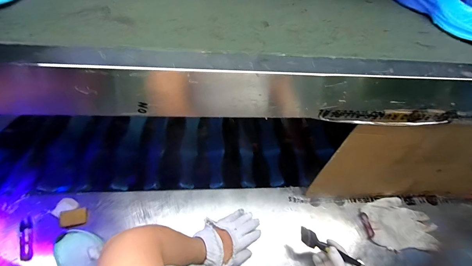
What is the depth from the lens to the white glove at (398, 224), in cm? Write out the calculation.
Opposite edges: (362, 225), (436, 225)
Physical size across the view ≈ 19.1 cm
Size in the image = 436 − 362 = 74 px
Focal length ≈ 230 px
Depth = focal length × physical size / size in the image = 230 × 19.1 / 74 = 59.4 cm
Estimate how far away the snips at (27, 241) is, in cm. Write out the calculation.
Opposite edges: (25, 218), (26, 261)
Physical size across the view ≈ 9.9 cm
Size in the image = √((26 − 25)² + (261 − 218)²) = 43 px
Depth = focal length × physical size / size in the image = 230 × 9.9 / 43 = 53.0 cm
